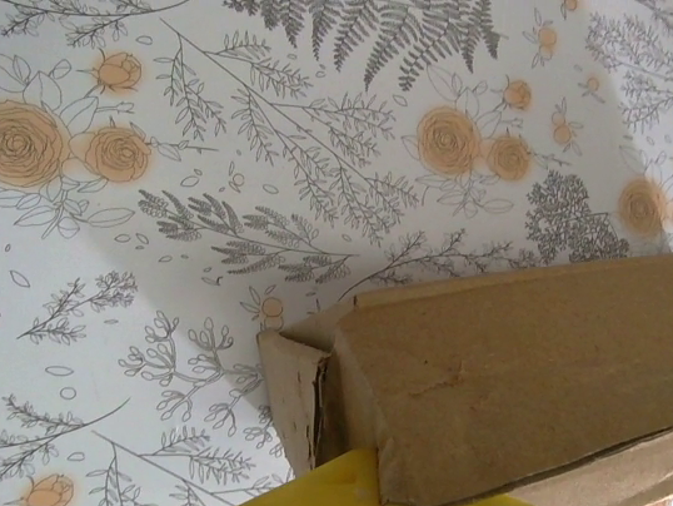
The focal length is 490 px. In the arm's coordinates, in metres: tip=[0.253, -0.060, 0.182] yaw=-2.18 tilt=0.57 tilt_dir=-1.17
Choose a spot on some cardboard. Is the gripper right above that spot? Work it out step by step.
Cardboard: pixel (589, 391)
Going straight down, the gripper lands at: (355, 449)
Gap right in the image ≈ 0.037 m
Gap up in the image ≈ 0.016 m
Image right, in the arm's axes = (cos(yaw), sin(yaw)) = (cos(-2.18), sin(-2.18)) = (-0.572, -0.820)
Image up, in the arm's axes = (-sin(yaw), cos(yaw)) = (0.820, -0.572)
Move = gap right × image right + gap up × image up = 0.037 × (-0.572, -0.820) + 0.016 × (0.820, -0.572) = (-0.008, -0.039) m
Goal = tip + move = (0.253, -0.060) + (-0.008, -0.039) = (0.245, -0.099) m
Distance to move = √((-0.008)² + (-0.039)²) = 0.040 m
Lined up (within 0.02 m)? 0.040 ≥ 0.02, so no
